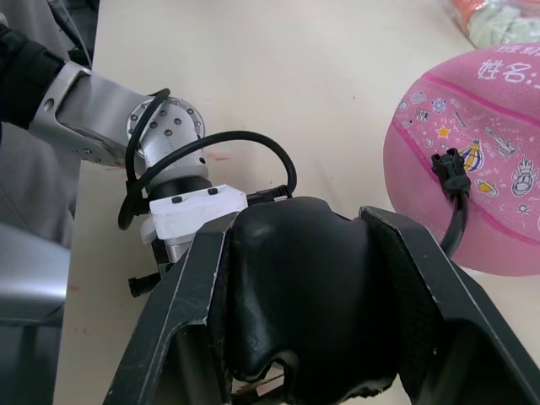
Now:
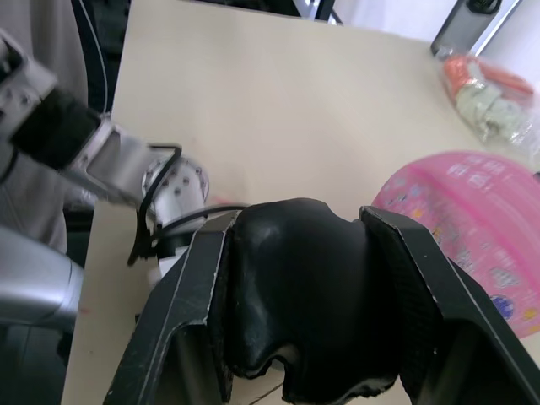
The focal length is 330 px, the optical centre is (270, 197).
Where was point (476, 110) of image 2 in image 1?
[492, 34]
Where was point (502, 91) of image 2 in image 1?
[520, 10]
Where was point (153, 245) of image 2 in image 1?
[144, 196]
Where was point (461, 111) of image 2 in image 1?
[476, 41]
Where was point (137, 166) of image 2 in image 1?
[118, 111]
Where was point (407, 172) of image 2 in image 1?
[429, 81]
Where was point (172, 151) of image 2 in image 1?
[157, 95]
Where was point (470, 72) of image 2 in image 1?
out of view
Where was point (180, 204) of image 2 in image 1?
[171, 148]
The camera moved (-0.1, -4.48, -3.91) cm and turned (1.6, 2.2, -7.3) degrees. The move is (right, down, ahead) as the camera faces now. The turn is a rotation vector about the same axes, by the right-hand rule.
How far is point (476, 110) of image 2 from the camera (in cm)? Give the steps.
In image 1: (492, 34)
Lens distortion: small
Corrected for the turn = (492, 34) rotated by (-1.6, -2.2, 7.3) degrees = (489, 77)
Shift in y = 77 − 110 = -33 px
Pixels from centre = 77 − 197 = -120 px
Depth = (focal length × move down − pixels from centre × move ahead) ÷ shift = (330 × (-4.48) − (-120) × (-3.91)) ÷ (-33) = (-1478.4 − 469.2) ÷ (-33) = -1947.6 ÷ (-33) = 59.0 cm
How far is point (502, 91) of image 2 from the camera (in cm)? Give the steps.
In image 1: (520, 10)
Lens distortion: small
Corrected for the turn = (520, 10) rotated by (-1.6, -2.2, 7.3) degrees = (517, 58)
Shift in y = 58 − 91 = -33 px
Pixels from centre = 58 − 197 = -139 px
Depth = (focal length × move down − pixels from centre × move ahead) ÷ shift = (330 × (-4.48) − (-139) × (-3.91)) ÷ (-33) = (-1478.4 − 543.49) ÷ (-33) = -2021.89 ÷ (-33) = 61.3 cm
